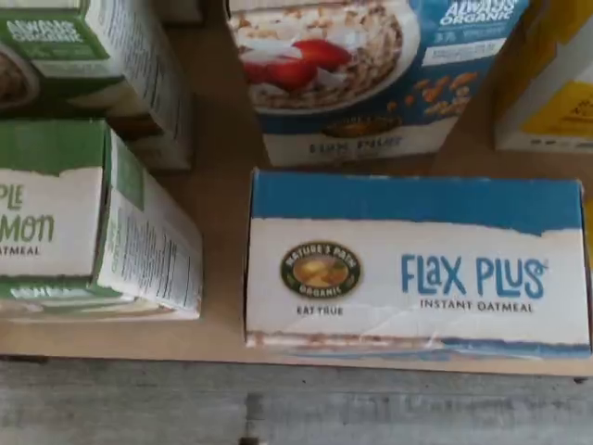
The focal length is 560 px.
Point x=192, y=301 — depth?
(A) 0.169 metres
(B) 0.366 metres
B
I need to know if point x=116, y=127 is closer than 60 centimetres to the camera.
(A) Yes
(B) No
A
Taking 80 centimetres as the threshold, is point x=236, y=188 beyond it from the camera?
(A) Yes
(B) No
B
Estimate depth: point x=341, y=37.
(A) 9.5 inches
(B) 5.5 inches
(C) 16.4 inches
A
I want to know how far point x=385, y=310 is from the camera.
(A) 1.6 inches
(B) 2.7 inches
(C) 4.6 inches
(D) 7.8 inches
D
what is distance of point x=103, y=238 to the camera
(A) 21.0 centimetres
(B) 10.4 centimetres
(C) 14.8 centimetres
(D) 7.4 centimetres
A
